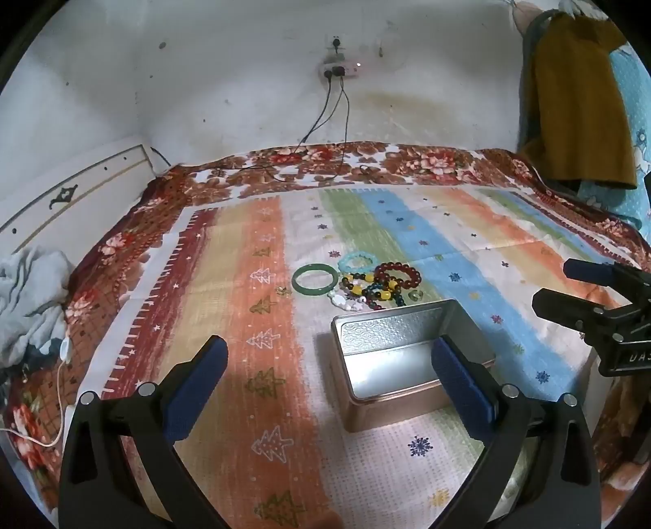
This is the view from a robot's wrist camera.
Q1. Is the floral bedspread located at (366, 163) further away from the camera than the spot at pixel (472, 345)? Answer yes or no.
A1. yes

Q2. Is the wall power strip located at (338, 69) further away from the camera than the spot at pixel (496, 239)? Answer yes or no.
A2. yes

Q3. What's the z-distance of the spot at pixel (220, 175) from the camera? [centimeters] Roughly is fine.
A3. 86 cm

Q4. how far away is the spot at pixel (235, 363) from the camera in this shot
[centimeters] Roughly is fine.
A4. 26 cm

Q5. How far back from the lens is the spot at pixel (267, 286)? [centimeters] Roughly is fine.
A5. 39 cm

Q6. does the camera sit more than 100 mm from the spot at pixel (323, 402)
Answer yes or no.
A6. yes

